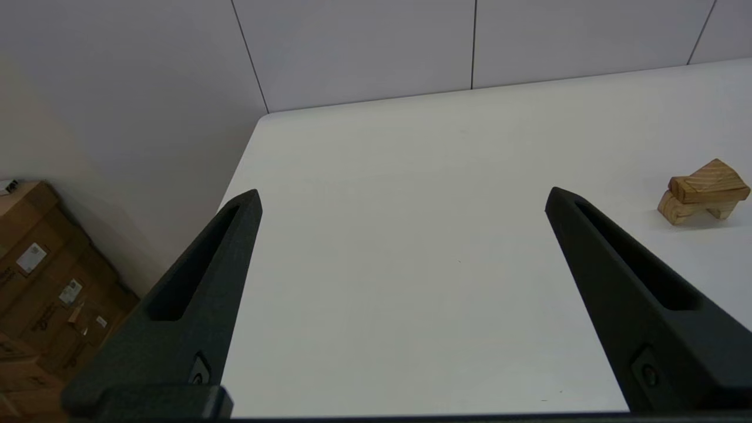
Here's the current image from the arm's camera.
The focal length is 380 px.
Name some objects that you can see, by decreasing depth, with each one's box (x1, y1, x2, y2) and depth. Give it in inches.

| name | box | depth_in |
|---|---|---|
| brown cardboard box | [21, 246, 116, 351] | 40.5 |
| brown cardboard box | [3, 389, 62, 415] | 39.0 |
| brown cardboard box | [0, 208, 74, 314] | 33.3 |
| brown cardboard box | [0, 182, 58, 258] | 32.9 |
| brown cardboard box | [0, 228, 89, 339] | 32.5 |
| wooden block | [658, 190, 701, 225] | 16.2 |
| wooden block | [707, 202, 737, 220] | 16.0 |
| wooden block | [686, 159, 748, 192] | 15.7 |
| wooden block | [669, 176, 750, 204] | 15.5 |

